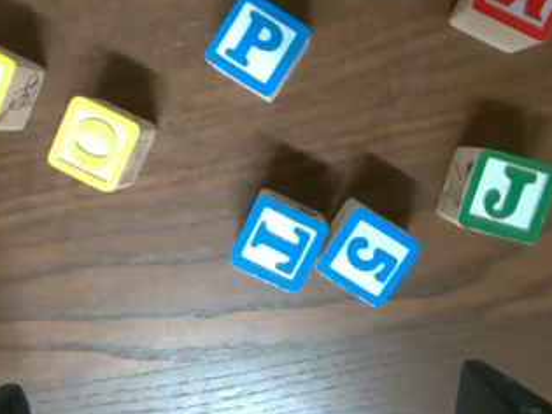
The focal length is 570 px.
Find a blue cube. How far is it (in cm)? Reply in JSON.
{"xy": [258, 48], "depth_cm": 21.1}
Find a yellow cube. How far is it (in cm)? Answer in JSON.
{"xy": [102, 142], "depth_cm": 22.2}
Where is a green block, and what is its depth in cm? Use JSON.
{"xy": [500, 188], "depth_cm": 20.8}
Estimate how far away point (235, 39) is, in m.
0.211
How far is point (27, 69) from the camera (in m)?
0.233
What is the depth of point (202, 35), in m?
0.242
